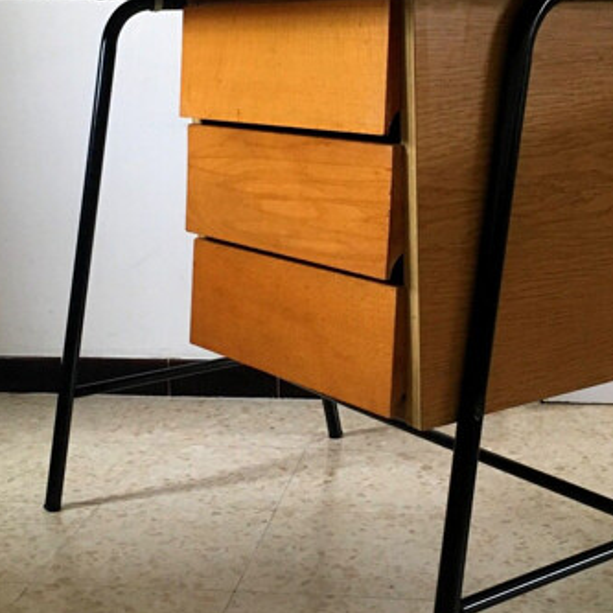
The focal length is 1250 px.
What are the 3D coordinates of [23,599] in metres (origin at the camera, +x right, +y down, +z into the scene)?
(-0.35, 0.36, 1.59)

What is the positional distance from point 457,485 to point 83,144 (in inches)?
57.4

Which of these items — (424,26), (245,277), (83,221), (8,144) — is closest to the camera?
(424,26)

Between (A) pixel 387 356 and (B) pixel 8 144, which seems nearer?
(A) pixel 387 356

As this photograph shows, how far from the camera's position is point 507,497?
6.15 feet

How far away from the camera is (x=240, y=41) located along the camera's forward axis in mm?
1436

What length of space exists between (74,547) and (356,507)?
1.34 ft

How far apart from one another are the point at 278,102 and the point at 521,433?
1.04 metres

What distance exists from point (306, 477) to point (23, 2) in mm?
1072

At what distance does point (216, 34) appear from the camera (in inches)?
58.9

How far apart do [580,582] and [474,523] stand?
208mm

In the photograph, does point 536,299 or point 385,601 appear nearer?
point 536,299

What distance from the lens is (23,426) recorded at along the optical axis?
90.7 inches

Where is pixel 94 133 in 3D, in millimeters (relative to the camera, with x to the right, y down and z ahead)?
(-296, -244, 1765)

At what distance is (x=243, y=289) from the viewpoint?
149 cm

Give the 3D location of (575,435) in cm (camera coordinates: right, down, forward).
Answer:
(47, 22, 218)

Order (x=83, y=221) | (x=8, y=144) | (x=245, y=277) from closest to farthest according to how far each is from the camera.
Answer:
1. (x=245, y=277)
2. (x=83, y=221)
3. (x=8, y=144)

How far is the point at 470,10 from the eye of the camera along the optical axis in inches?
44.2

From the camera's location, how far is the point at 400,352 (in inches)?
46.7

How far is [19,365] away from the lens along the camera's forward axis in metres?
2.51

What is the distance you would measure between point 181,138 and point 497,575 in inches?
44.3

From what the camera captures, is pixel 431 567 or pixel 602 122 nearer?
pixel 602 122

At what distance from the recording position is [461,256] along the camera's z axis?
1.16 metres
